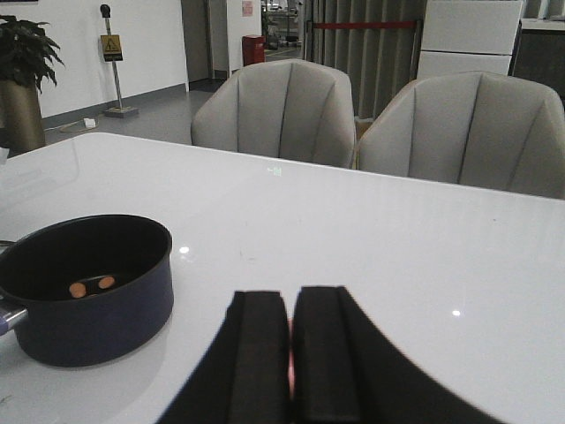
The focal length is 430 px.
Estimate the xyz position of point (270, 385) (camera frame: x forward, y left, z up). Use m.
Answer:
(0.075, 0.003, -0.032)

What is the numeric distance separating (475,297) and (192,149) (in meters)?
0.71

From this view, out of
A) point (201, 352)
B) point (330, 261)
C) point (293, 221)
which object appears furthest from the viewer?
point (293, 221)

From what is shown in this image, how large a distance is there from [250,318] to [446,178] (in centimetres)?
108.4

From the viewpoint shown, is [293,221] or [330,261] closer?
[330,261]

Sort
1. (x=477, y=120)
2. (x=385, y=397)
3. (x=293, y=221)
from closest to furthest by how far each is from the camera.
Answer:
(x=385, y=397) < (x=293, y=221) < (x=477, y=120)

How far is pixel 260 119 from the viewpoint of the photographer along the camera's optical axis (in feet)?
4.09

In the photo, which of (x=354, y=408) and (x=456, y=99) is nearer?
(x=354, y=408)

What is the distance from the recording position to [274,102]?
4.066ft

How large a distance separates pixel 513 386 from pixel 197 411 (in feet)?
1.38

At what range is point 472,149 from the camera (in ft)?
3.47

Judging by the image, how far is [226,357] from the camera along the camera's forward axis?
8.2cm

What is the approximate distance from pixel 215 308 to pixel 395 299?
0.691 feet

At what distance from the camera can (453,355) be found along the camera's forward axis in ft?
1.42

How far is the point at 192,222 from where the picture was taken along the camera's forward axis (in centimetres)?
69.6

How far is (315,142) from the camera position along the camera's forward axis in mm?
1176

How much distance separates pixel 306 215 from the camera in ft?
2.34

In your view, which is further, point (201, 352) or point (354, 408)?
point (201, 352)

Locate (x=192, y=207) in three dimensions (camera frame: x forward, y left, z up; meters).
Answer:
(0.743, 0.161, -0.007)

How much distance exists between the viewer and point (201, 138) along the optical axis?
1.22 metres

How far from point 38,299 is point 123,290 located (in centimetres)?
14.9

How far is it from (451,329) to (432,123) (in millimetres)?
717

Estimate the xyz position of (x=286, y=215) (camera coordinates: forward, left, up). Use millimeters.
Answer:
(715, -1, -22)
